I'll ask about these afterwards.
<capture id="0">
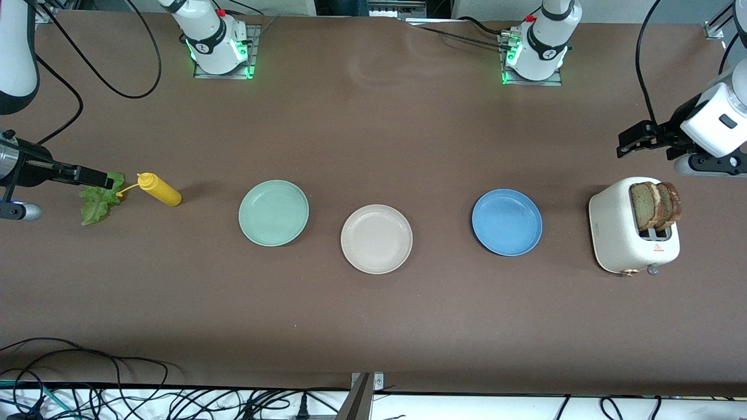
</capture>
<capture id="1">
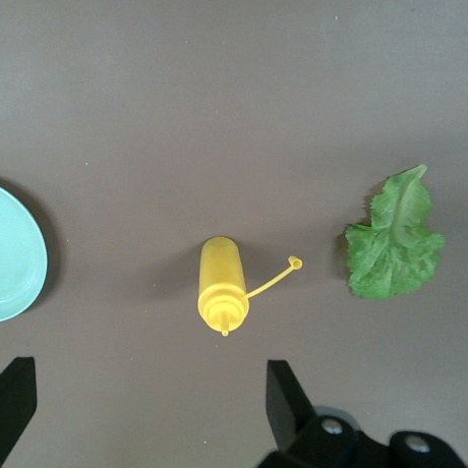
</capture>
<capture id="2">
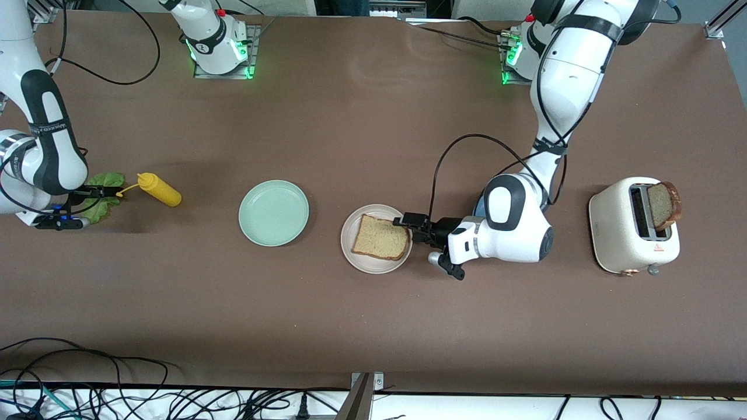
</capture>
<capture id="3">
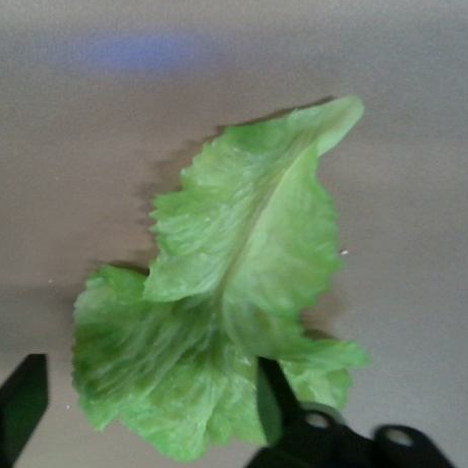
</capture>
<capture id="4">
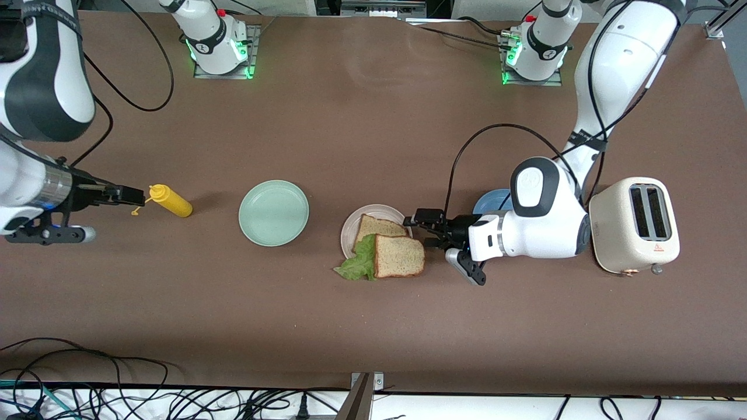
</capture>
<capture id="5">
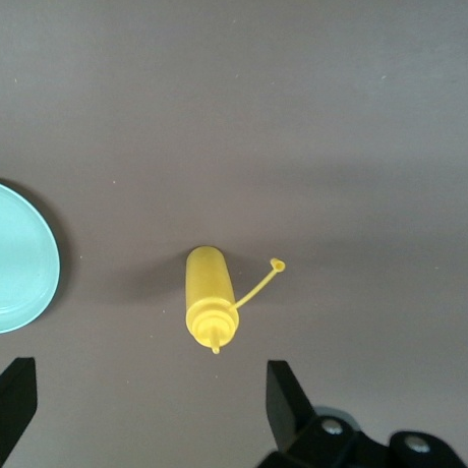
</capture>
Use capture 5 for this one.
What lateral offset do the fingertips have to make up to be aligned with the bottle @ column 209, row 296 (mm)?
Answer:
38 millimetres right
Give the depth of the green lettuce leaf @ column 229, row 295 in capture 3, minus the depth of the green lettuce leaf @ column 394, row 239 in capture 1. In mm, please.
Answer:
-327 millimetres
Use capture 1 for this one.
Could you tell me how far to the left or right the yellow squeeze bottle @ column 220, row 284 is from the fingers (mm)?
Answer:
49 millimetres right
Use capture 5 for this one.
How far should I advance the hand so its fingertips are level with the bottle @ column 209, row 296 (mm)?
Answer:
191 millimetres
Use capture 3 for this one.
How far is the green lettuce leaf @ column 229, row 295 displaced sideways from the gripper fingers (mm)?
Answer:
28 millimetres right
